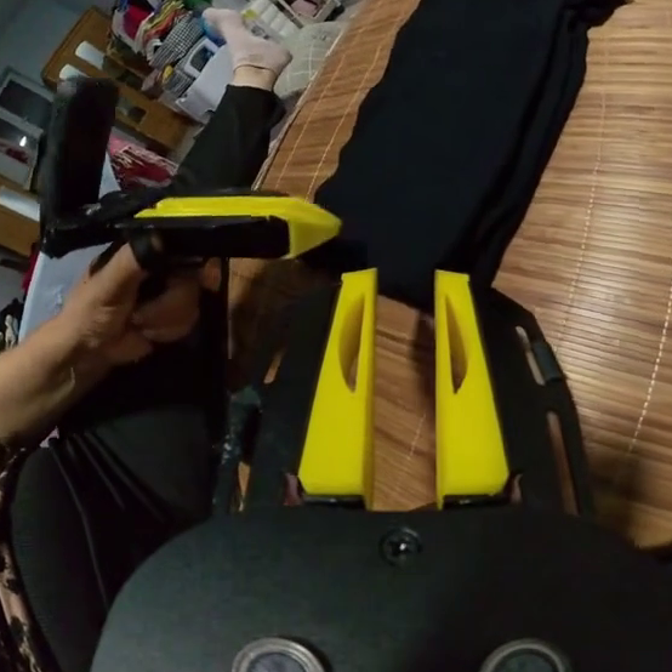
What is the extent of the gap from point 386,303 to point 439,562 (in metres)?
0.214

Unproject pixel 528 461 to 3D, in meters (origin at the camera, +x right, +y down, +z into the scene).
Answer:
(0.038, 0.027, 0.061)

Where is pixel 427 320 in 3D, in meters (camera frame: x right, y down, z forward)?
(0.062, -0.010, 0.224)

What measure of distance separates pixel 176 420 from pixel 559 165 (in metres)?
0.410

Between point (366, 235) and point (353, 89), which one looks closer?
point (366, 235)

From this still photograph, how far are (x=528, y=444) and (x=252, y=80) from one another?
0.767 metres

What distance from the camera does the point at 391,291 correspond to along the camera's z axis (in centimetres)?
23.7

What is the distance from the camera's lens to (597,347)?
0.484 ft

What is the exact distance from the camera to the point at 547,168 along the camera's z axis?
0.177 metres

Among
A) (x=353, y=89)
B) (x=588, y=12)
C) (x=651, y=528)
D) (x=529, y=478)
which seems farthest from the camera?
(x=353, y=89)

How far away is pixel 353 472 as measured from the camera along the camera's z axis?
6.6 cm

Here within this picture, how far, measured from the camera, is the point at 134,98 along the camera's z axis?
2.766 m

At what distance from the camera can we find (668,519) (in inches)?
4.15

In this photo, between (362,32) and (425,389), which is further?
(362,32)

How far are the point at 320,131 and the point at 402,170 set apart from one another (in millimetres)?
177

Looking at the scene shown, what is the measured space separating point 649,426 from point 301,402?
0.174 metres

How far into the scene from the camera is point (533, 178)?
180 millimetres

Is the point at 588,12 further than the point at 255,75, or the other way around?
the point at 255,75

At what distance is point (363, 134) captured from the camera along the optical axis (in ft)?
0.937

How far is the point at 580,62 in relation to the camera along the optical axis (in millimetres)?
156

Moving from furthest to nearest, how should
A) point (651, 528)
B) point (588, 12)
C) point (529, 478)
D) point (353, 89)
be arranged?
point (353, 89), point (588, 12), point (651, 528), point (529, 478)

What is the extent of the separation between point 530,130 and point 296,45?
28.39 inches

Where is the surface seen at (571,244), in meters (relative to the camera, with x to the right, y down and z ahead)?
(0.139, -0.052, 0.163)
